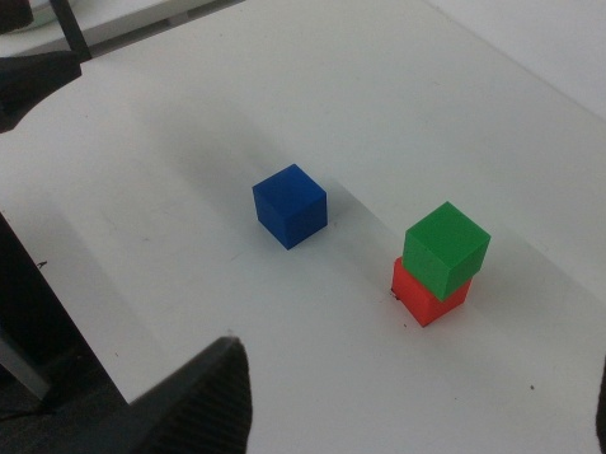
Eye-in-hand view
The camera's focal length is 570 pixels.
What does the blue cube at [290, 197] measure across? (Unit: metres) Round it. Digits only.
0.07
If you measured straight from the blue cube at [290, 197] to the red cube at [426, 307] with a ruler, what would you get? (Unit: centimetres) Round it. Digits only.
16
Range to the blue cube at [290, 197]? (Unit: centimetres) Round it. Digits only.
54
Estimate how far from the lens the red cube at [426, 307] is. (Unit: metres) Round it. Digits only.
0.50
